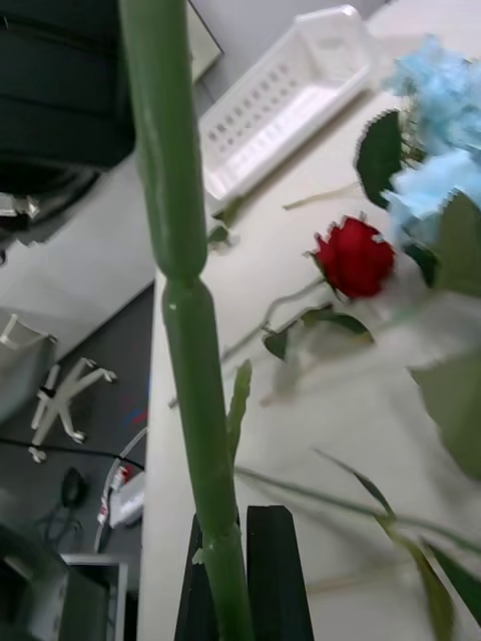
Question: Is the gap between the camera and pixel (x=209, y=173) smaller than 0.5 meters?
Answer: No

Question: Calculate the distance from pixel (x=362, y=623) to pixel (x=216, y=180). Use a full sentence.
Answer: The actual distance between pixel (x=362, y=623) and pixel (x=216, y=180) is close to 0.806 meters.

Question: Guess how far pixel (x=216, y=180) is from the lens. Use a full sentence.
Answer: The depth of pixel (x=216, y=180) is 0.861 meters.

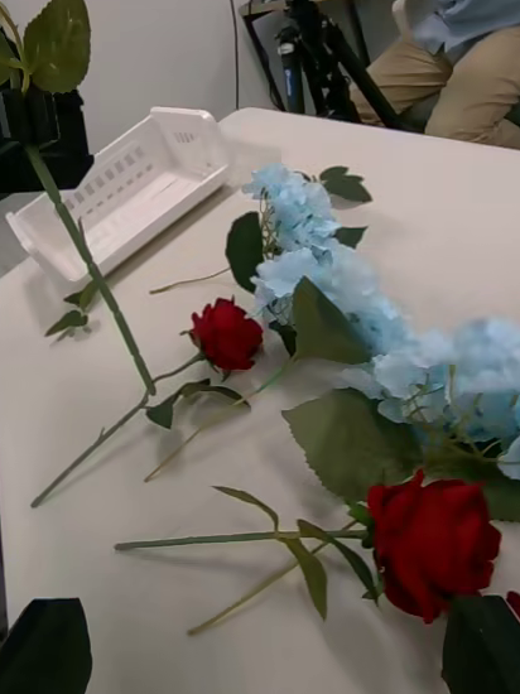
Question: Is the gap between the camera and pixel (x=157, y=322) smaller than 0.86 meters?
Answer: Yes

Question: Calculate the distance from pixel (x=283, y=250) to pixel (x=123, y=102). Use a full sentence.
Answer: The actual distance between pixel (x=283, y=250) and pixel (x=123, y=102) is close to 2.102 meters.

Question: Guess how far pixel (x=394, y=492) is from the lens. Use a full sentence.
Answer: The depth of pixel (x=394, y=492) is 0.297 meters.

